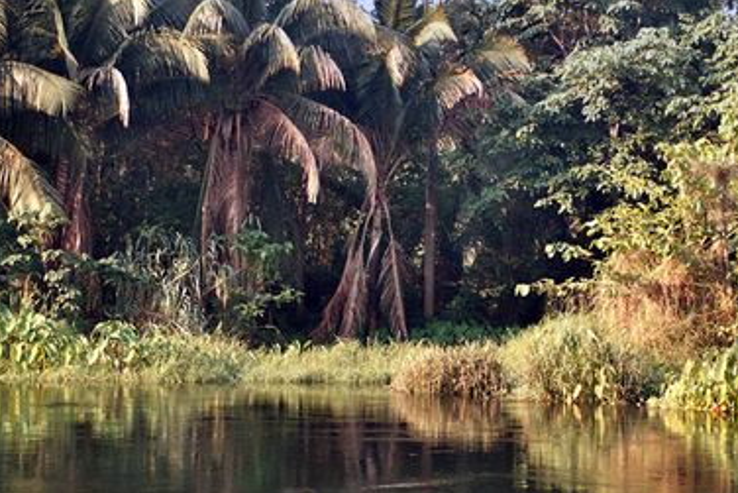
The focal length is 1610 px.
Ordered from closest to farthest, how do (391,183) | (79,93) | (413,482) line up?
1. (413,482)
2. (79,93)
3. (391,183)

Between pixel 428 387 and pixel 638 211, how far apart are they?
5565mm

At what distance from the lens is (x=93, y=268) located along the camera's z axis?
29.9 meters

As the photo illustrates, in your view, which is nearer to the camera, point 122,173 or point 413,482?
point 413,482

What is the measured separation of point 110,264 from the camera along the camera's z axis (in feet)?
97.9

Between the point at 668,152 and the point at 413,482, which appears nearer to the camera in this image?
the point at 413,482

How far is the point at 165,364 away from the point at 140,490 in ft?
44.2

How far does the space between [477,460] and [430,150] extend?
20062 millimetres

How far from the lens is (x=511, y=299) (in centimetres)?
3533

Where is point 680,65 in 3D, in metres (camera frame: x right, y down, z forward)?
(6.28, -3.65, 32.09)

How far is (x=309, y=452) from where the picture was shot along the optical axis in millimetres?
15329

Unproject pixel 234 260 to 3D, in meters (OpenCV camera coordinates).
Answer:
(-2.56, 0.26, 30.88)

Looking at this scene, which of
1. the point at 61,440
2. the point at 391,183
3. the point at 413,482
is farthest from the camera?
the point at 391,183

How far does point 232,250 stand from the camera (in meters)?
30.8

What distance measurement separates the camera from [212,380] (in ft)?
85.8

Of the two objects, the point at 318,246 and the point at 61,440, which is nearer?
the point at 61,440

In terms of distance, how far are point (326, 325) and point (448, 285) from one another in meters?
4.58

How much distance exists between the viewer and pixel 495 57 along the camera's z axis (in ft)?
108

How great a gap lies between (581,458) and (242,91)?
18.2 metres

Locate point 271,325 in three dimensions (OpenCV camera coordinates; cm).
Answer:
(-194, 157, 3237)

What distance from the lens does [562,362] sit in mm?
21825

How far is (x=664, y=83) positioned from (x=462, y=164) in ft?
17.0

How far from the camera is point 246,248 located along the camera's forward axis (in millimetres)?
30518
